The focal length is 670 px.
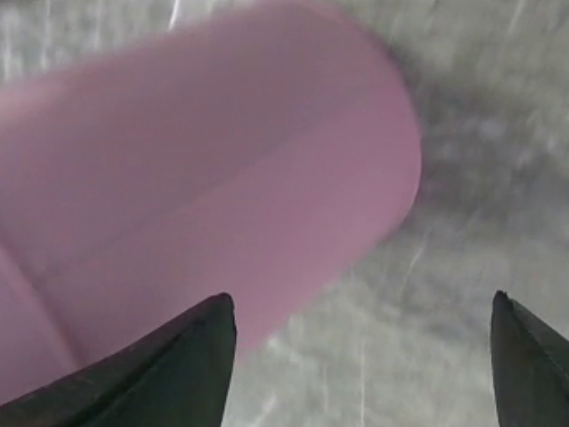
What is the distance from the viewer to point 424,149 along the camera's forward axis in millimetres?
234

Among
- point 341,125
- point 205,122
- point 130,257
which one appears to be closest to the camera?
point 130,257

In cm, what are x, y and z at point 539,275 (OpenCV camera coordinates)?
(9.0, 2.2, 22.5)

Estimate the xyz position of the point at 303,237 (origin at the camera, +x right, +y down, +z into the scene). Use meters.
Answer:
(0.006, 0.007, 0.190)

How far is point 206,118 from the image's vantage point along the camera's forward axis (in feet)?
0.585

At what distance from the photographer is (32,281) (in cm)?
13.8

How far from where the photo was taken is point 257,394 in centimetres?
39.0

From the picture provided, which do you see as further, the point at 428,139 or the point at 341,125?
the point at 428,139

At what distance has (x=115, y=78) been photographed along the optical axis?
0.593 feet

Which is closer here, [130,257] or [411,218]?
[130,257]

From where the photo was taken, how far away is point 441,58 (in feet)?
0.698

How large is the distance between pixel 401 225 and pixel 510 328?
0.140 metres

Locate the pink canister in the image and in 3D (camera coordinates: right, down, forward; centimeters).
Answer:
(167, 166), at (-2.7, -1.1, 16.6)

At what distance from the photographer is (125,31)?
0.313 meters

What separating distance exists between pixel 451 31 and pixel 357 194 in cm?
6.0

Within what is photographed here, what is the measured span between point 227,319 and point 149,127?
0.179 feet

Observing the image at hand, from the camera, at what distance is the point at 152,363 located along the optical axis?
0.345 ft

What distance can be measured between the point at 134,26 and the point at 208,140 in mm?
154
